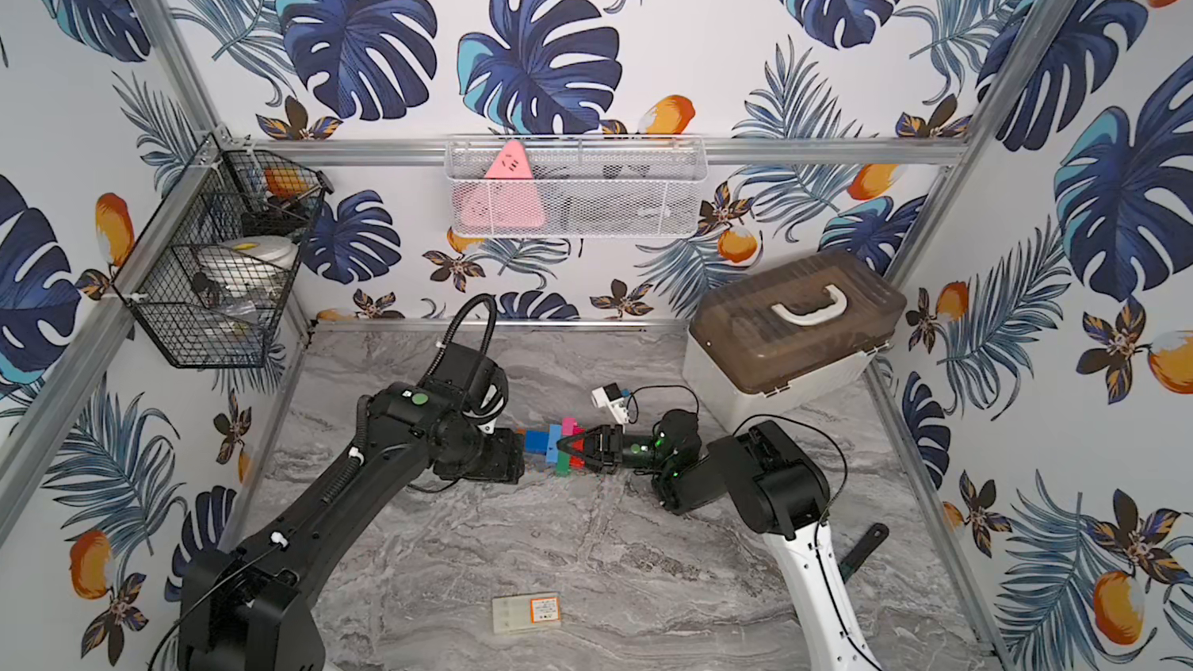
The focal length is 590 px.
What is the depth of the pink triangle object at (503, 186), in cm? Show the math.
Endpoints: (503, 143), (503, 228)
Real size ~ 12.7 cm
Size in the image = 228 - 143 = 85 px
Depth = focal length * real size / size in the image = 590 * 12.7 / 85 = 88.2 cm
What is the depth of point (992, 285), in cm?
91.6
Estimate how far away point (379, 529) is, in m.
0.951
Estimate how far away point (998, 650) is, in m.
0.878
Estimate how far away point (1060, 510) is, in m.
0.788
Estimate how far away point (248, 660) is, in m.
0.430
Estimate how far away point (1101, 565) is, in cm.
72.4
